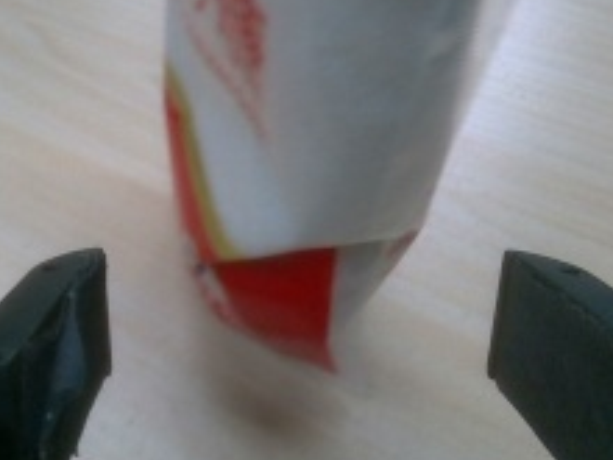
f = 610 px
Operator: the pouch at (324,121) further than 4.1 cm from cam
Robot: yep
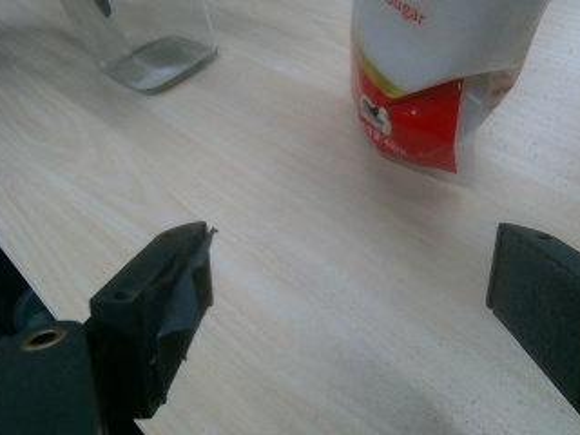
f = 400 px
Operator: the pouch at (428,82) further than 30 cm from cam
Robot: nope
